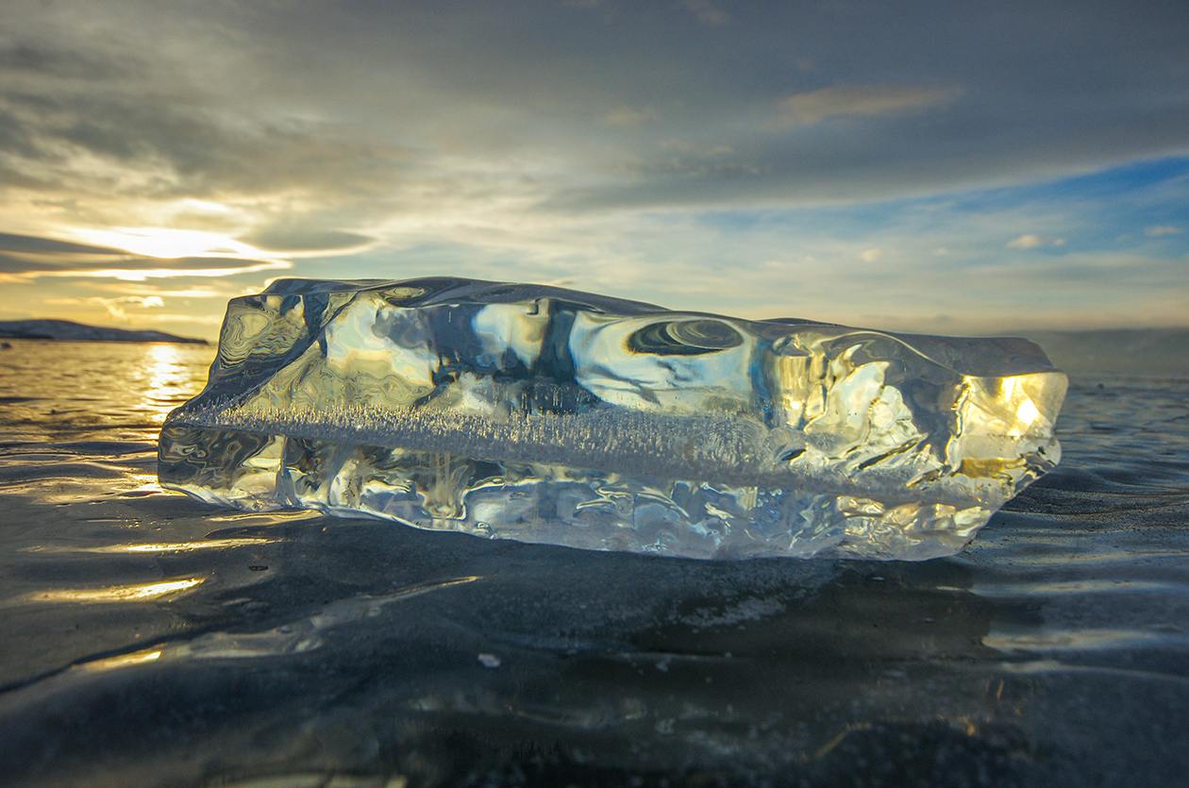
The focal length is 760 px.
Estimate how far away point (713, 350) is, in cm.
47.7
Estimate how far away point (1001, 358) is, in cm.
49.3
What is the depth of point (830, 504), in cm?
47.7
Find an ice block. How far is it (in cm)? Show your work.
Position in the image: (608, 420)
Opposite edges: (173, 412), (1057, 448)
Apparent size = sqrt((1057 - 173)^2 + (448 - 412)^2) = 885 px
Actual size ≈ 57.0 cm
Distance = focal length * actual size / apparent size = 760 * 57.0 / 885 = 48.9 cm
